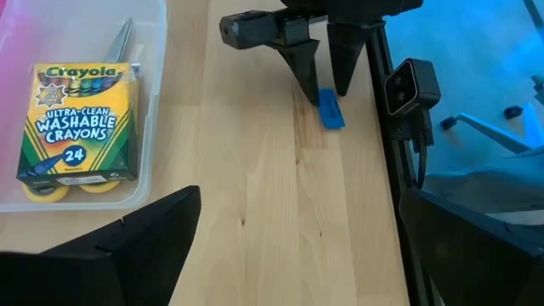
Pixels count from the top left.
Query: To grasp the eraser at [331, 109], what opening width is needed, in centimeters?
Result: 2.4 cm.
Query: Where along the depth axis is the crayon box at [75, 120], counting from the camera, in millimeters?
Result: 208 mm.
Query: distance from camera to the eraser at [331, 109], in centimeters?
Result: 29.1 cm.
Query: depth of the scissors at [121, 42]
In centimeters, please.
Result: 28.1 cm.
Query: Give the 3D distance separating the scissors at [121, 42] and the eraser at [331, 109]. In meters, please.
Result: 0.227 m.
